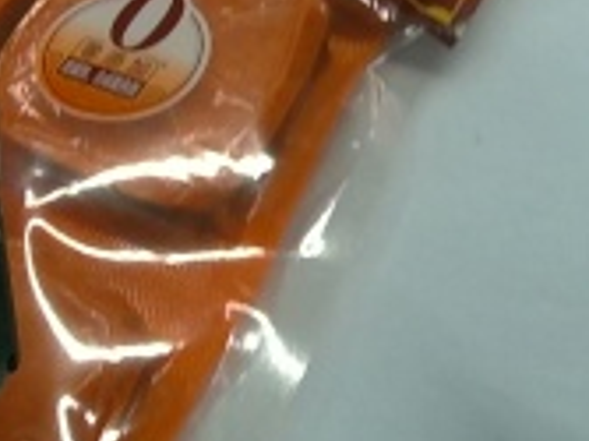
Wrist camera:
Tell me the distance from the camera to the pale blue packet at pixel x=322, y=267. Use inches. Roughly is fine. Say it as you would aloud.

No pale blue packet in this image

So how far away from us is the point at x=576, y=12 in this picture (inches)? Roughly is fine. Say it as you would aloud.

Eight inches

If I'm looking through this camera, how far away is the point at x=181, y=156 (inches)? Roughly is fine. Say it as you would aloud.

Six inches

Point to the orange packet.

x=107, y=178

